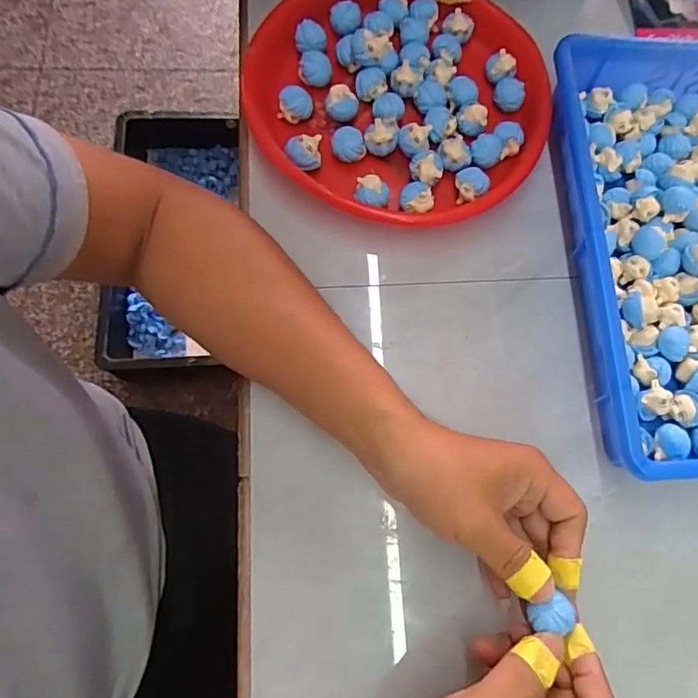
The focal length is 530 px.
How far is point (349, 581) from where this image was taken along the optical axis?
1.185ft

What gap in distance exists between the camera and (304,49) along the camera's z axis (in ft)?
1.526

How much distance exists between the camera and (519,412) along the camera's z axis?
393 millimetres

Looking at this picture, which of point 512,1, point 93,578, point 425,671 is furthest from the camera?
point 512,1

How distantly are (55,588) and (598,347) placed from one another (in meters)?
0.407

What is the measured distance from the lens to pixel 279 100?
1.486 feet

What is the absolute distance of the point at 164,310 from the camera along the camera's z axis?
0.386m

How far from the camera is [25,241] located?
1.013ft

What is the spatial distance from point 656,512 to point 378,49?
43.2cm

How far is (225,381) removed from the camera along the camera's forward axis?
1172mm

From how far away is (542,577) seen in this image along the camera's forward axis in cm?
29.0

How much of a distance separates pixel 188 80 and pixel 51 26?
1.151 feet

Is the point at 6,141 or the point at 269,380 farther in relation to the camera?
the point at 269,380

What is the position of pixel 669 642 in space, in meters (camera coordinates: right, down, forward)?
(0.226, 0.206, 0.337)

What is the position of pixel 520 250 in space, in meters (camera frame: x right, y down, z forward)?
(0.149, -0.083, 0.428)

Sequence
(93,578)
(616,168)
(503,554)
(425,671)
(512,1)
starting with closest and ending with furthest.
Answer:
(503,554), (425,671), (93,578), (616,168), (512,1)

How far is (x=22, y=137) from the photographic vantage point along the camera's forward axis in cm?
30.9

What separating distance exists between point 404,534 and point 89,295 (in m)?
1.053

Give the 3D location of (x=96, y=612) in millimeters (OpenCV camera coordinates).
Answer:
(-166, 180, 387)

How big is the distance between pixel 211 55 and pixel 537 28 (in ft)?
3.452

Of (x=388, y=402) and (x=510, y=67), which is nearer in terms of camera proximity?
(x=388, y=402)

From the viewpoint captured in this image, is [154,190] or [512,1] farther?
[512,1]

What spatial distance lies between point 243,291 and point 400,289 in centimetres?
12.9
